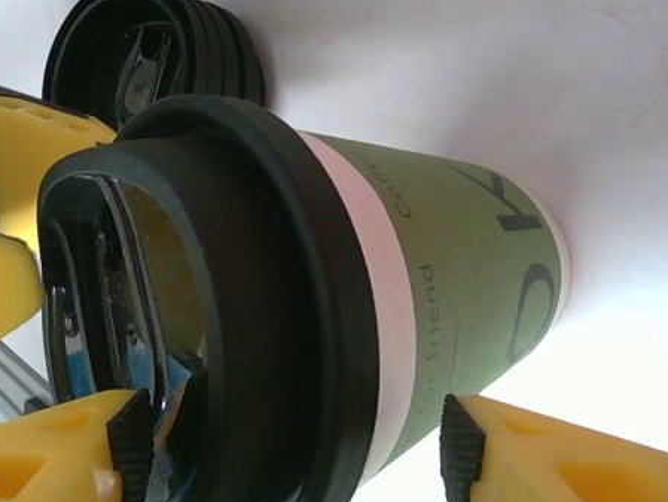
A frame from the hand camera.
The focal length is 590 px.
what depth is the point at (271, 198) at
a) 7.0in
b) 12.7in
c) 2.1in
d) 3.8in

d

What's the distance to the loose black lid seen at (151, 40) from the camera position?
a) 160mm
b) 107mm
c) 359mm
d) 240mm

d

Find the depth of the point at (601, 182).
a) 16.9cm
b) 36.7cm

a

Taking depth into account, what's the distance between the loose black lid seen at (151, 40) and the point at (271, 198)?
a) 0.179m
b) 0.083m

a

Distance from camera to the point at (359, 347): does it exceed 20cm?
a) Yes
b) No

b

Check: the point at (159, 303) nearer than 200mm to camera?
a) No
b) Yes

b

